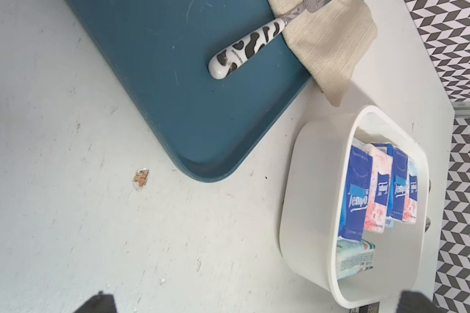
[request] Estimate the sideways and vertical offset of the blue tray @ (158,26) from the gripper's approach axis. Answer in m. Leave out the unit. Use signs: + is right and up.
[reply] -0.049, 0.053
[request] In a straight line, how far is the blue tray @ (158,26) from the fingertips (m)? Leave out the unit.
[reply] 0.155
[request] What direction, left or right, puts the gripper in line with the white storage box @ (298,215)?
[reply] right
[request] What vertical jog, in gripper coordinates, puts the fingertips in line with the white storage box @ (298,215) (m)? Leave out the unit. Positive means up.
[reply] -0.101
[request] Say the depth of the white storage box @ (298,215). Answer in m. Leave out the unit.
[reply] 0.270
